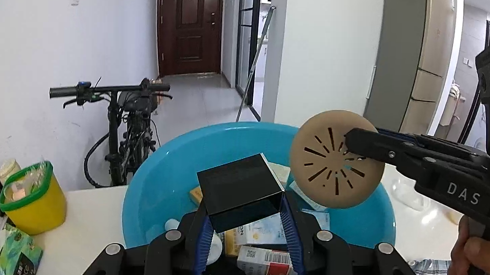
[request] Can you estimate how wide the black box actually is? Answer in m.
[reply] 0.041
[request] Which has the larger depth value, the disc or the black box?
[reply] disc
